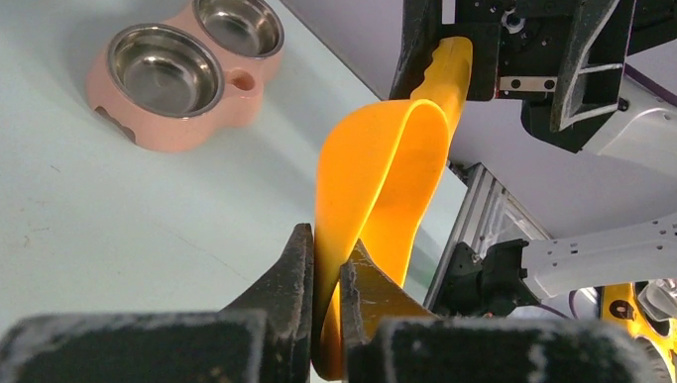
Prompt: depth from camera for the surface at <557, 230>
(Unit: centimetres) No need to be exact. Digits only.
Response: 89

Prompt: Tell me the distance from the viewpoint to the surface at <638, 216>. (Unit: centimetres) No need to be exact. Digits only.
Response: 79

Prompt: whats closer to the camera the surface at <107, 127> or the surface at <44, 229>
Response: surface at <44, 229>

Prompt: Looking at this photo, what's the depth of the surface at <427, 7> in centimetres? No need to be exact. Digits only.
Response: 25

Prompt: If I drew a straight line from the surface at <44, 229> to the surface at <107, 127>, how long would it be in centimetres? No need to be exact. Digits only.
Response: 13

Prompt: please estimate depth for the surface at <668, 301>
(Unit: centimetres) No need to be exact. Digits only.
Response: 86

